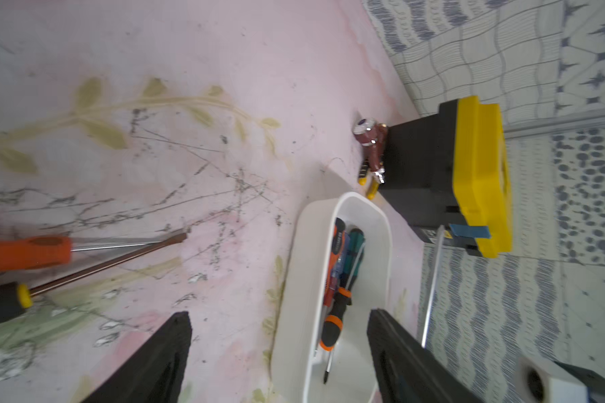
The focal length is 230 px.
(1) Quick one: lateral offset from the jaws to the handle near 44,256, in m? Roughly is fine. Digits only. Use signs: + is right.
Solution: -0.14
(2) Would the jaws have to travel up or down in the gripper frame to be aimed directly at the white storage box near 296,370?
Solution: down
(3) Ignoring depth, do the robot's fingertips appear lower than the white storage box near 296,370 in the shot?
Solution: no
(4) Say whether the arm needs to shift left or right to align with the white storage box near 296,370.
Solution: right
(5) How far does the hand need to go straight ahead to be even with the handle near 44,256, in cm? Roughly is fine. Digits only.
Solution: 4
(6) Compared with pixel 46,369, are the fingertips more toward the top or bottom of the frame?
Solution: top
